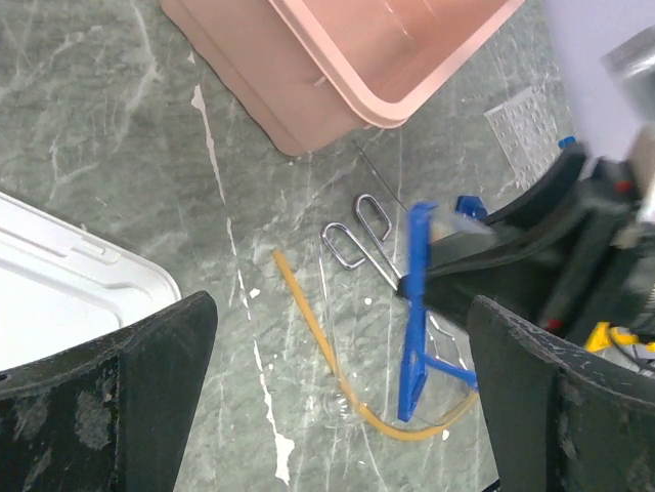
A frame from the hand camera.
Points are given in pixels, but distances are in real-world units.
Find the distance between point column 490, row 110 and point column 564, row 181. 390 millimetres
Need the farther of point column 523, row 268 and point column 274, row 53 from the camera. point column 274, row 53
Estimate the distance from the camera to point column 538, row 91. 647 millimetres
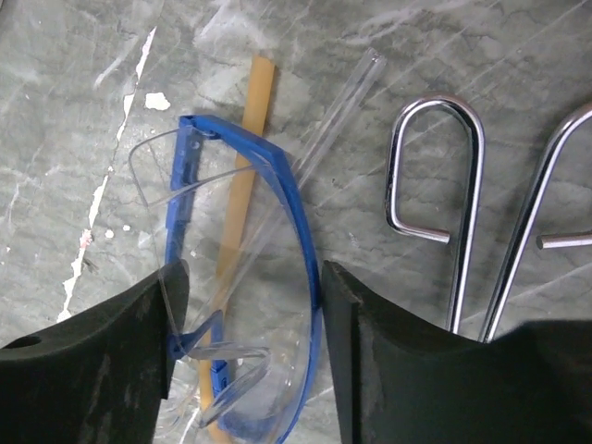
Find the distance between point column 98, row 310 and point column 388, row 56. 109 millimetres
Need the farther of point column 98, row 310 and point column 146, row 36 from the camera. point column 146, row 36
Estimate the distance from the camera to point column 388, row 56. 124 millimetres
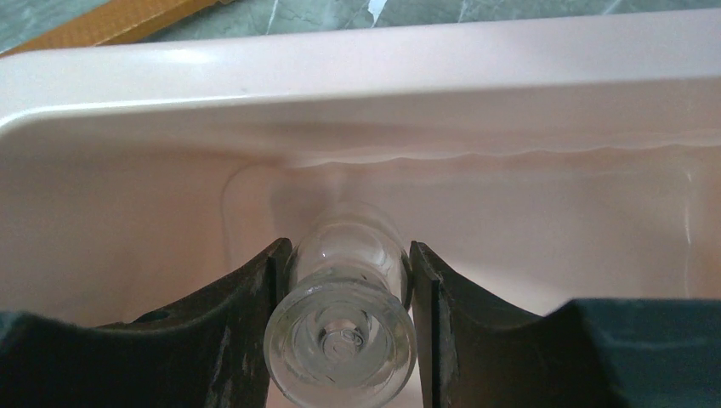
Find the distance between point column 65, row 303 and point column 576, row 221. 223 millimetres
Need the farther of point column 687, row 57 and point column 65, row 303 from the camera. point column 65, row 303
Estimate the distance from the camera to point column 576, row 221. 205 millimetres
